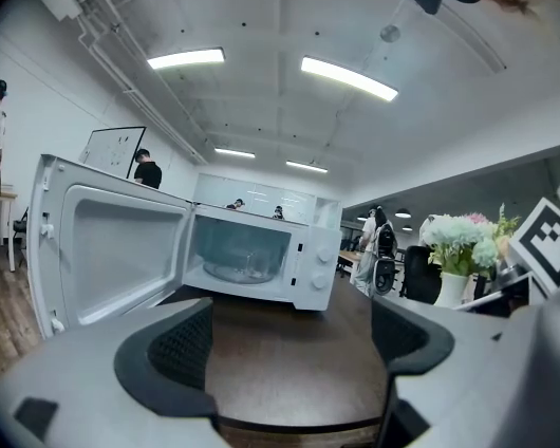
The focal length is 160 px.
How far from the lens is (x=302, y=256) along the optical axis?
0.445 metres

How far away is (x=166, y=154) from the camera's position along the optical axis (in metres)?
3.767

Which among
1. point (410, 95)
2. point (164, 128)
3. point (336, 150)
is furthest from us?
point (336, 150)

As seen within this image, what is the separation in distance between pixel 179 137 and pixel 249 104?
207.5 cm

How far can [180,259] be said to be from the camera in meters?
0.400

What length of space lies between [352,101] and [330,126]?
40.23 inches

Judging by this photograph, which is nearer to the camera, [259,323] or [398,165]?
[259,323]

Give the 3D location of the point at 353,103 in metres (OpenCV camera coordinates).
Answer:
(1.460, -2.520, 2.596)

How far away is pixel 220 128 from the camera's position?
15.030ft

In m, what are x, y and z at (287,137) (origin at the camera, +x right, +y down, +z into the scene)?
(0.205, -2.670, 4.569)

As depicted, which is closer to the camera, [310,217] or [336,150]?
[336,150]

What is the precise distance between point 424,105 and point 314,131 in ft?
9.066

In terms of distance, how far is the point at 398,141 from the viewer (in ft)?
8.940

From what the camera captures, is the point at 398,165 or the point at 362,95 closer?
the point at 362,95

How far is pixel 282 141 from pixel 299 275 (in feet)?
16.561

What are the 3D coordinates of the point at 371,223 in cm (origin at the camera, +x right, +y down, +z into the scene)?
(123.6, -0.4, 195.4)

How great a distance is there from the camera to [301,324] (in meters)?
0.361

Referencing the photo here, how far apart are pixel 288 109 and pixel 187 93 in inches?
101.16

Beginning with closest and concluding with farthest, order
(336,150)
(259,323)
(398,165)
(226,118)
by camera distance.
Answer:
(259,323) → (398,165) → (226,118) → (336,150)

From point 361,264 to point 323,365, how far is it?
1.968 m

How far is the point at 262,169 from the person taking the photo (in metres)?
5.522

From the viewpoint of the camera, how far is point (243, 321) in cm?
33.8

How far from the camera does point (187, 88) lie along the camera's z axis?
2.842 m
